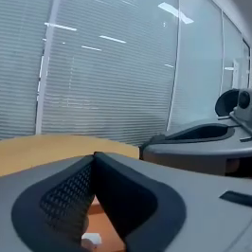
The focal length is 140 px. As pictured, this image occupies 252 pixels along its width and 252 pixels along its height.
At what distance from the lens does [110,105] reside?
42.03 inches

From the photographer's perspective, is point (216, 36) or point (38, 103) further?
point (216, 36)

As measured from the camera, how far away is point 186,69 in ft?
4.880

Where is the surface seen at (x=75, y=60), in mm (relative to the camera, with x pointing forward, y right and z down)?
(806, -320, -408)

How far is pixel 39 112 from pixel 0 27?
0.580m

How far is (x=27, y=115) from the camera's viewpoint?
75.1 centimetres

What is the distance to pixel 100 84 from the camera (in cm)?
96.8

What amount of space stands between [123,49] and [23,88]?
2.505 feet

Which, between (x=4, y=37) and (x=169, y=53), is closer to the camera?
(x=4, y=37)

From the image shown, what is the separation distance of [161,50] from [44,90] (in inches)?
42.29

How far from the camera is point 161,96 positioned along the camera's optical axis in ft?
4.481

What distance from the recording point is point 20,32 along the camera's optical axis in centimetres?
55.5

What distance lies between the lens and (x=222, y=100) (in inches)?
32.89

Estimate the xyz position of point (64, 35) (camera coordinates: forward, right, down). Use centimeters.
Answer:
(70.7, -37.2, -55.2)

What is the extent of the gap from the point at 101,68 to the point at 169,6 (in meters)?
1.029

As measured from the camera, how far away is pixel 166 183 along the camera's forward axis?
0.073 m

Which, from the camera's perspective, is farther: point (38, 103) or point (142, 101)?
point (142, 101)
